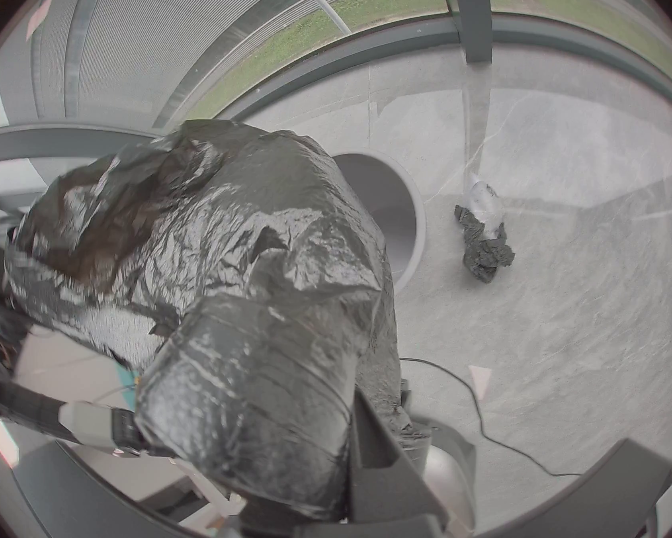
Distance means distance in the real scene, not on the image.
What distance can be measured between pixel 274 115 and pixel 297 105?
11.7cm

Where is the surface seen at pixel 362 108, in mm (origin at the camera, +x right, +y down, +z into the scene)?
(70, -439, 482)

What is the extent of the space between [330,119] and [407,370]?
0.73m

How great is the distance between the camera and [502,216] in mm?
317

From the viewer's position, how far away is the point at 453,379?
0.41 m

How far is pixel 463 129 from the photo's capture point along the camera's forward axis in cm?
36.5

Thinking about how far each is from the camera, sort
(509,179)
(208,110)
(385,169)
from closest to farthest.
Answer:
(385,169) → (509,179) → (208,110)

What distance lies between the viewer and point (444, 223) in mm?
410

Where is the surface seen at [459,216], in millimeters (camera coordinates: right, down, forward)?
(242, -106, 365)

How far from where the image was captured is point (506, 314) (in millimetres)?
350

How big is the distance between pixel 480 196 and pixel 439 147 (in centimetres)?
17.6

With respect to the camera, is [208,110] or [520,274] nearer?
[520,274]

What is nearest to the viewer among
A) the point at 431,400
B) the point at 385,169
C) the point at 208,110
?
the point at 385,169

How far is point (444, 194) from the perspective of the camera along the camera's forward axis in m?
0.40

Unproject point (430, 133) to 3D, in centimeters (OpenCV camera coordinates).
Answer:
(21.7, -31.6, 40.3)

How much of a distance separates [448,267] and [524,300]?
0.601ft

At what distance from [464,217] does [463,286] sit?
0.490 ft

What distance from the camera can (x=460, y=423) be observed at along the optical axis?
0.40m

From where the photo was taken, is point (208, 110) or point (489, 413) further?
point (208, 110)

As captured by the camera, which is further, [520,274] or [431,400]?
[431,400]

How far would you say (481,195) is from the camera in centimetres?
30.3

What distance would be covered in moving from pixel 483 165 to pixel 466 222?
0.499 ft

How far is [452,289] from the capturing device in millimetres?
410
